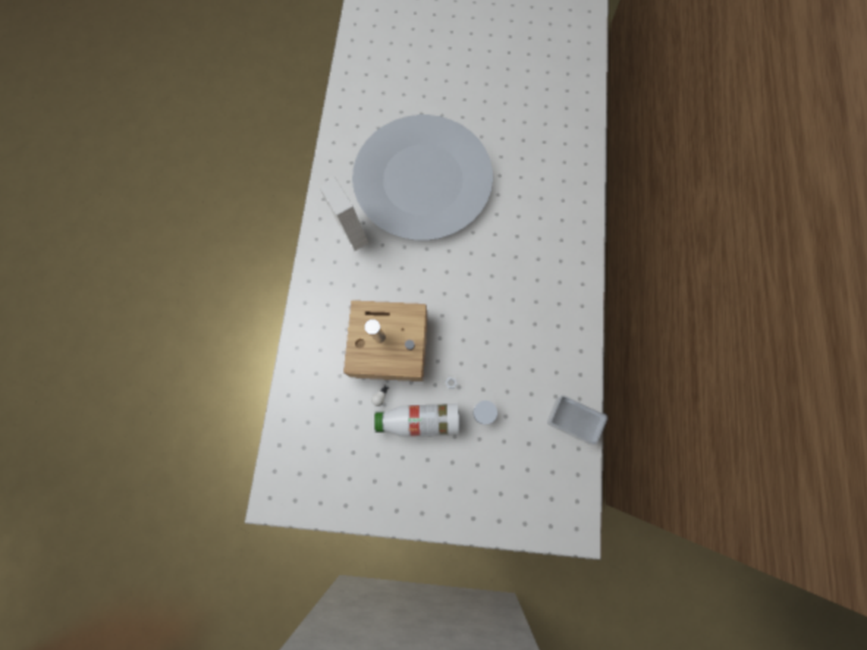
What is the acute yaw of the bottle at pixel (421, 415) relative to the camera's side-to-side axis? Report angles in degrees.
2 degrees.
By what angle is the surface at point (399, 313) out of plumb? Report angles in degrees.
90 degrees.
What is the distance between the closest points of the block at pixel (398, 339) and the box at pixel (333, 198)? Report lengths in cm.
10.0 centimetres.
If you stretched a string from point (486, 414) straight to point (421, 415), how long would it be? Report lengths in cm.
9.6 centimetres.
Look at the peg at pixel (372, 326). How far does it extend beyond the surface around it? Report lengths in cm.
6.4 centimetres.
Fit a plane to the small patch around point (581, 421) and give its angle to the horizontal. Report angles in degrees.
0 degrees.
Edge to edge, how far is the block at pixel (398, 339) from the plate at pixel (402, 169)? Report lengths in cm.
11.8 centimetres.
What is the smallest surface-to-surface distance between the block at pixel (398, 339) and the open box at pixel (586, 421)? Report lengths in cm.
19.6 centimetres.
